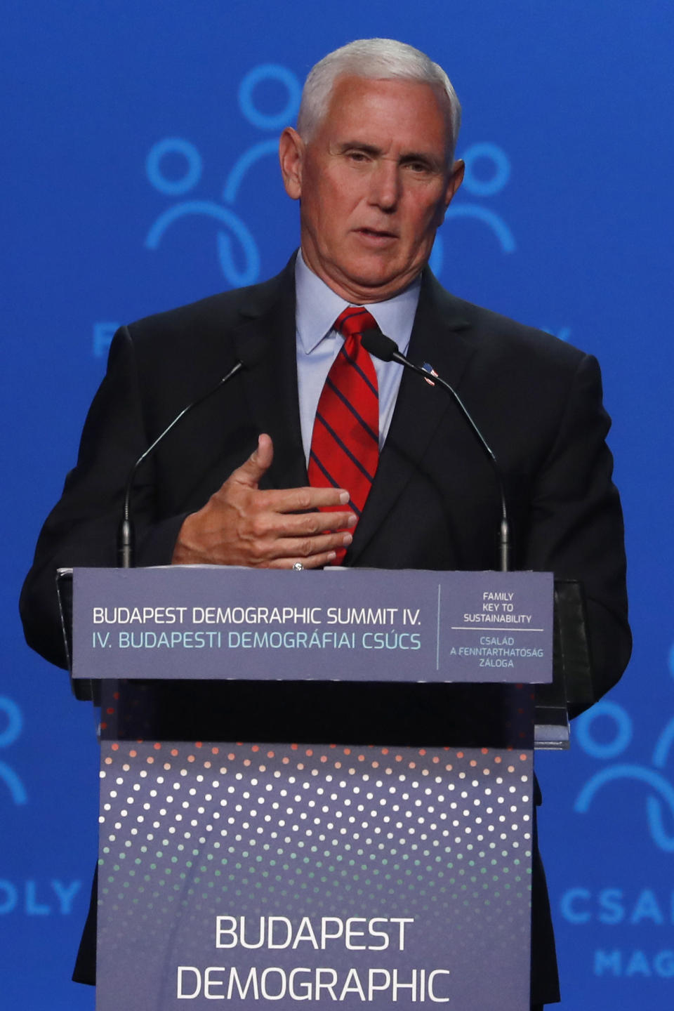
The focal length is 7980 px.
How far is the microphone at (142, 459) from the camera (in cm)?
714.8
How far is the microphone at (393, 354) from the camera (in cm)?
718.0
